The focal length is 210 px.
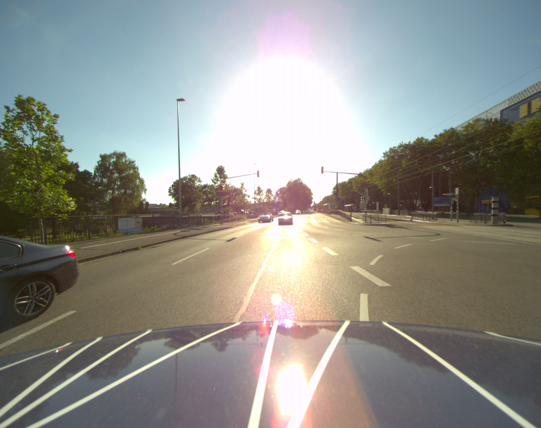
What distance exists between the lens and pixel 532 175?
3052cm

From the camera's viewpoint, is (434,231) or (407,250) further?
(434,231)

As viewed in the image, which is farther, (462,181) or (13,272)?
(462,181)

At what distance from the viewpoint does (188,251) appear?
9.50 meters

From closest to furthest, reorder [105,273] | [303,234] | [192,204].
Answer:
[105,273]
[303,234]
[192,204]

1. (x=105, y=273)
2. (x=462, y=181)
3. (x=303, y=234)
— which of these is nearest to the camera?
(x=105, y=273)

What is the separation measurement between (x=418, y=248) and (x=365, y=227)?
1081cm

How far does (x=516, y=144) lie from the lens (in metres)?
33.2

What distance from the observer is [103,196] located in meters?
42.2

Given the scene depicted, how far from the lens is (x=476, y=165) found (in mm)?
41211

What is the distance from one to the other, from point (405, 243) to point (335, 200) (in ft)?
117

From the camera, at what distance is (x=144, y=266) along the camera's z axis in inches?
276

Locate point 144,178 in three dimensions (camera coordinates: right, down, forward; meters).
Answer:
(-29.40, -8.18, 50.36)

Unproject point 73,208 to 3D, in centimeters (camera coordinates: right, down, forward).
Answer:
(-1011, -29, 1113)

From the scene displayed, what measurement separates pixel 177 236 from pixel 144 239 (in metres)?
1.95

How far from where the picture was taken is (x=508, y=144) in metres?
37.6

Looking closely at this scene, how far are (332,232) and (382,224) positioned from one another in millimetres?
8269

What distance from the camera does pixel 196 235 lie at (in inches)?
589

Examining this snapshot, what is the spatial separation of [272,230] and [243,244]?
737cm

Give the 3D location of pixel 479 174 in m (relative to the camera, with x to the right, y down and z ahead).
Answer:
(39.49, -7.47, 38.77)

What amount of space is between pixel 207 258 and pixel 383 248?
7.24 m

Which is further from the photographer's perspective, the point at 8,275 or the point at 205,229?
the point at 205,229

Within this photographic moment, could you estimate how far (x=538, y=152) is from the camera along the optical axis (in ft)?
97.4
